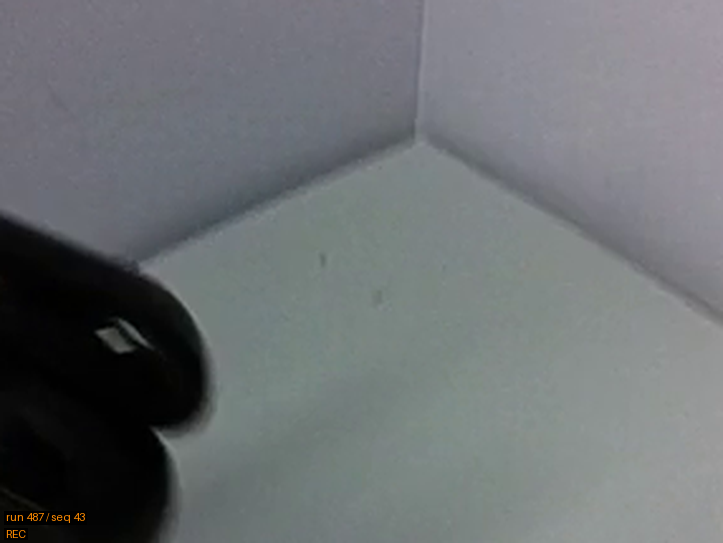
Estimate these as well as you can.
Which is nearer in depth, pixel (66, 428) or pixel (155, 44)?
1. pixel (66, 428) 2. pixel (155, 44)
1

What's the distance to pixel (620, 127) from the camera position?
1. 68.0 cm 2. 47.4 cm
1

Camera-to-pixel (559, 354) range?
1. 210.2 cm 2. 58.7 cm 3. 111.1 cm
2

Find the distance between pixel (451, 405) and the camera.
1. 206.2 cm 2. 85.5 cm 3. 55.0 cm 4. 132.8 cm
3

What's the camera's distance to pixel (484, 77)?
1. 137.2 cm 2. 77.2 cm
2

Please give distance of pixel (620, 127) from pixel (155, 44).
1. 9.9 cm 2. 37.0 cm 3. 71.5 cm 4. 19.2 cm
2

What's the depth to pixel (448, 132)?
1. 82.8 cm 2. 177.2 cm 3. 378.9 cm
1

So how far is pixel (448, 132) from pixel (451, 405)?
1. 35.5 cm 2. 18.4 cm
1

